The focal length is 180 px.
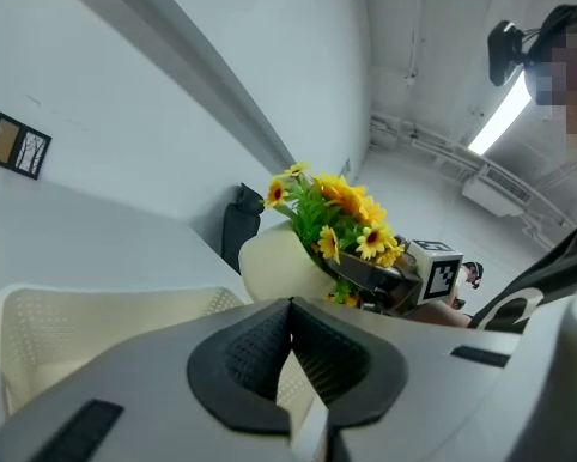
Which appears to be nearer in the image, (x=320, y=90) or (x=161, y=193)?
(x=161, y=193)

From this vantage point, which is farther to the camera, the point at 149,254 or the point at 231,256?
the point at 231,256

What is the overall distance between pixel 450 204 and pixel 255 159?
10.109ft

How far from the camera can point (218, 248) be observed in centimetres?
132.7

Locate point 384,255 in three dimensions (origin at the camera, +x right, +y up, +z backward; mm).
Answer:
(95, -25, -166)

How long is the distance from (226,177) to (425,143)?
2.77 metres

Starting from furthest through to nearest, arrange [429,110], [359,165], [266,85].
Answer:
[359,165] → [429,110] → [266,85]

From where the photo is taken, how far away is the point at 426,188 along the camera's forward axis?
2485 mm

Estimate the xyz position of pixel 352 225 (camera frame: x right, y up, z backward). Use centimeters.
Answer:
(5.8, 0.4, -15.9)

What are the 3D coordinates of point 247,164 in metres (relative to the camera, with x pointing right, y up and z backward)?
(-0.273, 0.434, -1.119)

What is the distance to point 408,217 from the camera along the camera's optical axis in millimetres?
2568

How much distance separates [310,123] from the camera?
117.3 centimetres

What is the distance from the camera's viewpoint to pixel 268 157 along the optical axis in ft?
4.09

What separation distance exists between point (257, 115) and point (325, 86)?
0.64 m

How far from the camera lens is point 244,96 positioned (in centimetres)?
70.6

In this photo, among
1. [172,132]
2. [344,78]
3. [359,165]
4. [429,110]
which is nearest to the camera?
[172,132]

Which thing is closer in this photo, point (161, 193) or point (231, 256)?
point (161, 193)

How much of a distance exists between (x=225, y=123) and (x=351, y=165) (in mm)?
2116

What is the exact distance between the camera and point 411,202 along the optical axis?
101.29 inches

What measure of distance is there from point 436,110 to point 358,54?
1.31 meters

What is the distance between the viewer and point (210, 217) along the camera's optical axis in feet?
3.62

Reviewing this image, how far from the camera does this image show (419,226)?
249.1 centimetres

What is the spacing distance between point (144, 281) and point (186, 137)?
2.139ft
